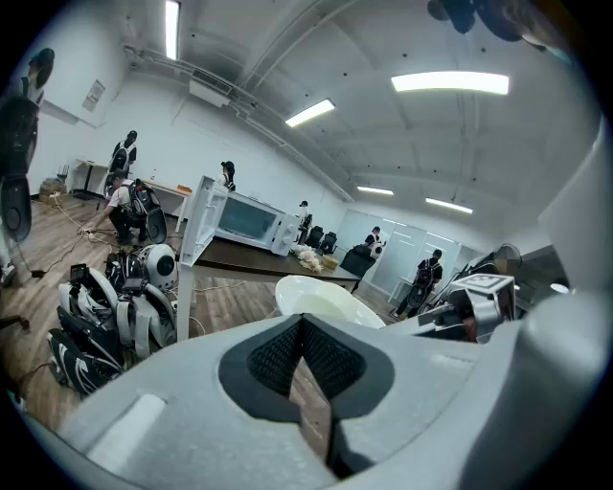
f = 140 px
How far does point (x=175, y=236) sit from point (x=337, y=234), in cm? 529.7 cm or so.
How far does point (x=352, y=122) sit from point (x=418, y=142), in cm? 163.3 cm or so.
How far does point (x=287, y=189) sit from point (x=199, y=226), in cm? 431.4 cm or so.
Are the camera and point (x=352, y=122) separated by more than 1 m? Yes
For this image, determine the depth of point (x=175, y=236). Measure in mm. That's 2018 mm.
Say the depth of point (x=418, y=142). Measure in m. It's roughly 2.455 m from the lens.
